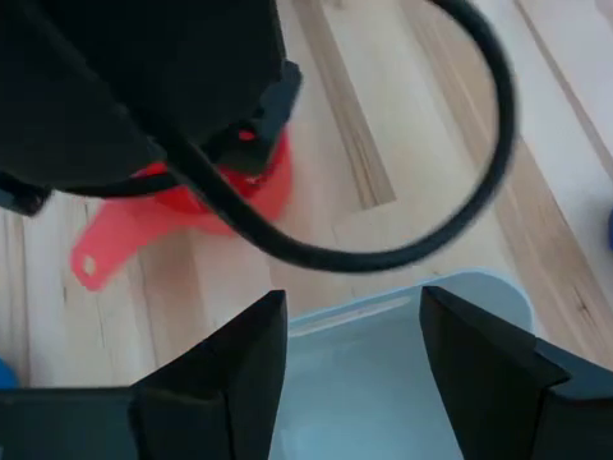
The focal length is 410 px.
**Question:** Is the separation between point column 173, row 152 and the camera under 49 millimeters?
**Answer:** Nope

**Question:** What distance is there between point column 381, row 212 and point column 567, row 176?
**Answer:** 115 millimeters

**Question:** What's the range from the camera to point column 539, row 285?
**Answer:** 229 millimeters

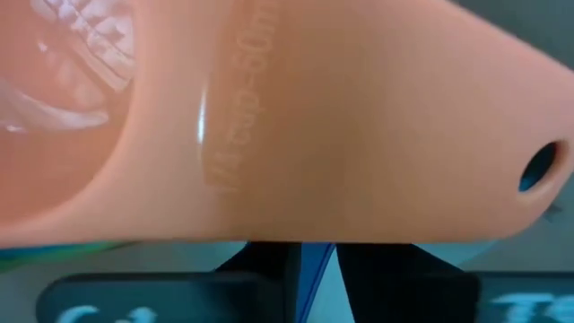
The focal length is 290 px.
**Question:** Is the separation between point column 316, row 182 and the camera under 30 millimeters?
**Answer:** Nope

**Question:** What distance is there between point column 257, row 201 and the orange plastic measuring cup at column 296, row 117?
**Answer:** 21 millimeters

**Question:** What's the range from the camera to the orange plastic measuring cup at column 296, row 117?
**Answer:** 62 millimeters

